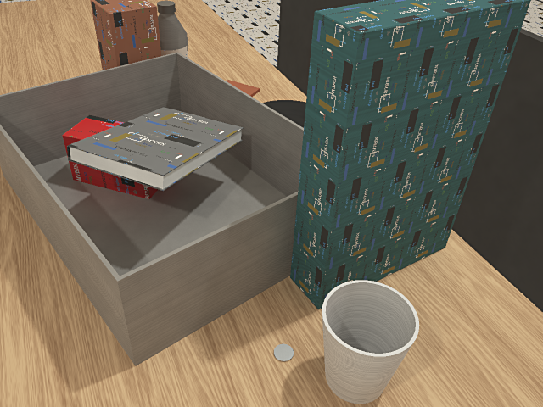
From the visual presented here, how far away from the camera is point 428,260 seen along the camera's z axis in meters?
0.625

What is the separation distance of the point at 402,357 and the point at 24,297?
0.404 metres

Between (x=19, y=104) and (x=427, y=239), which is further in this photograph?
(x=19, y=104)

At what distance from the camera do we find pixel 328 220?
48.1 cm

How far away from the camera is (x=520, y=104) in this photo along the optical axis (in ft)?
2.970

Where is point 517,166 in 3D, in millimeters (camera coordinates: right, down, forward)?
(460, -69, 943)

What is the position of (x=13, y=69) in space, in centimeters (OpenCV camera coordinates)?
(-52.1, -27.1, 101.6)

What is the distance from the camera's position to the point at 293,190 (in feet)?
2.272

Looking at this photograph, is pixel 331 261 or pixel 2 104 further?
pixel 2 104

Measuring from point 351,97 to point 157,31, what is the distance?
0.482 m

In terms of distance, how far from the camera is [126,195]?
69.9 centimetres

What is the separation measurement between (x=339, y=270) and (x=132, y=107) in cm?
45.7

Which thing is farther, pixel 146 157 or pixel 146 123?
pixel 146 123

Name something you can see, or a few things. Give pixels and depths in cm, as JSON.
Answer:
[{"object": "coin", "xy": [283, 353], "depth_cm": 50.8}, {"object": "cup", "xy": [368, 330], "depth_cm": 49.3}]

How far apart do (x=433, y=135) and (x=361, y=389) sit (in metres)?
0.249

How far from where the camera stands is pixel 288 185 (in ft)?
2.288

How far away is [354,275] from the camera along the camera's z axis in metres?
0.557

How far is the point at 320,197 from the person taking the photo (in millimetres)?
481
